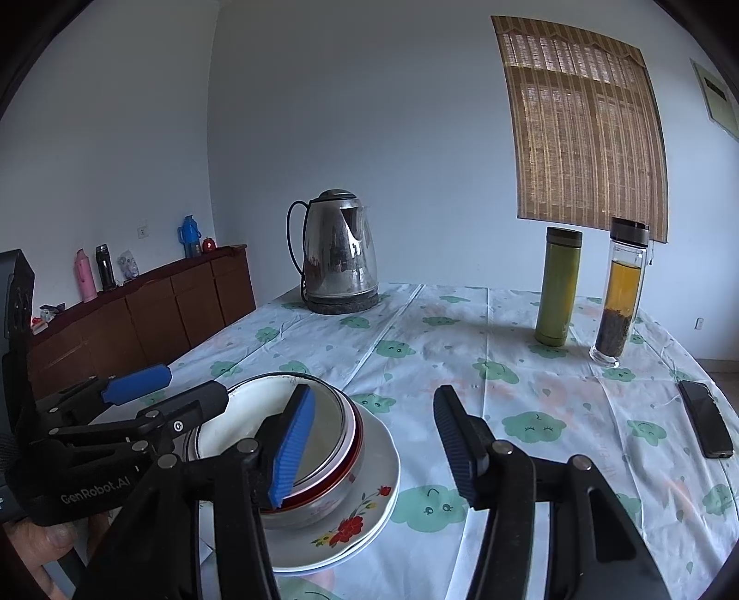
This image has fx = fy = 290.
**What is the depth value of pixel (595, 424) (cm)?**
22.4

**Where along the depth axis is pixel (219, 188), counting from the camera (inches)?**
85.1

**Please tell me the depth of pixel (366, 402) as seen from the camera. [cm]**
31.5

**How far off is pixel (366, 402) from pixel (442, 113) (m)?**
1.747

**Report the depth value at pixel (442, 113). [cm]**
135.5

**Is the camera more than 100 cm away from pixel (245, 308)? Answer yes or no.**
Yes

